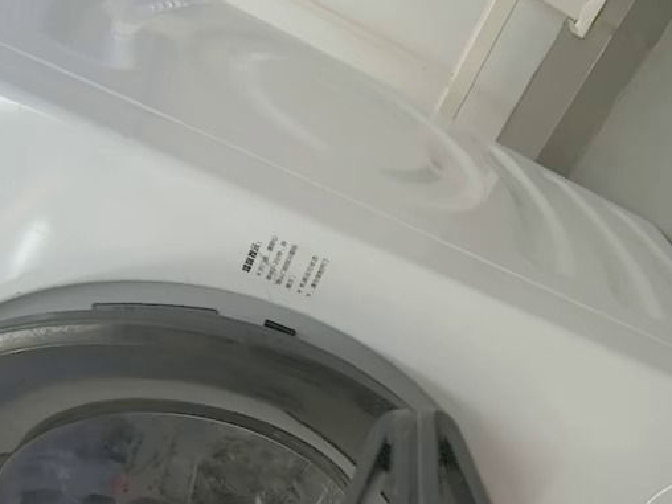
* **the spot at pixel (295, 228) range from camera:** 365 millimetres
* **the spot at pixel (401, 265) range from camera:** 371 millimetres
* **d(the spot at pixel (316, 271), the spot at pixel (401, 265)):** 49 millimetres
